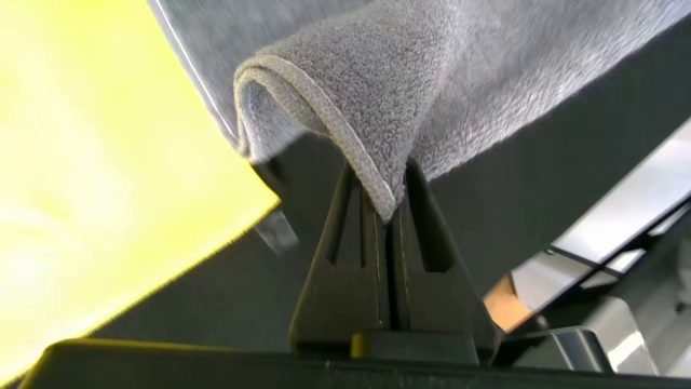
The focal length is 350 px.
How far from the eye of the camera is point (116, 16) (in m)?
0.162

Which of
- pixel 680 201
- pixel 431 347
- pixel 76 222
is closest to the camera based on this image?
pixel 431 347

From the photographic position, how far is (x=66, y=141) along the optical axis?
0.163 meters

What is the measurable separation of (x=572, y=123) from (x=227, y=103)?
30.1cm

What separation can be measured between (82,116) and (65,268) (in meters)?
0.076

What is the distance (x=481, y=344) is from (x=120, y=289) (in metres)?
0.182

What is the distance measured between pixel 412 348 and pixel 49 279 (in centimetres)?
18.7

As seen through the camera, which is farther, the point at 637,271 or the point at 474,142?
the point at 637,271

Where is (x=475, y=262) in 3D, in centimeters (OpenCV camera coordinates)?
(11.8, 6.0, 30.1)

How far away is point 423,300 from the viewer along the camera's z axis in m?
0.080

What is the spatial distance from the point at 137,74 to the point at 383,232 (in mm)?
149

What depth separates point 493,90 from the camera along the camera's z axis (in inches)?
6.92

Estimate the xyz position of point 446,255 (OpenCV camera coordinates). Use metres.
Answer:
(0.028, 0.016, 0.090)

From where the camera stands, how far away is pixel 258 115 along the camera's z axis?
16.6cm

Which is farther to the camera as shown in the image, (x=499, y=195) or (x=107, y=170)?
(x=499, y=195)

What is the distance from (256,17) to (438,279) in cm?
17.0

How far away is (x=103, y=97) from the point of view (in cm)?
16.6

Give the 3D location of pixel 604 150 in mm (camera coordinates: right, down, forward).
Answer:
(259, -41, 337)

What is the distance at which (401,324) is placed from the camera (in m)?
0.077

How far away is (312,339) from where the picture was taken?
7.4 cm

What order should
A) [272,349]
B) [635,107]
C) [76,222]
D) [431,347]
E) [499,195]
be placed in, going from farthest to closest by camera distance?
1. [635,107]
2. [499,195]
3. [272,349]
4. [76,222]
5. [431,347]

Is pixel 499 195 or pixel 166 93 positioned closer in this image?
pixel 166 93

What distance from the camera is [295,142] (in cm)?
21.7
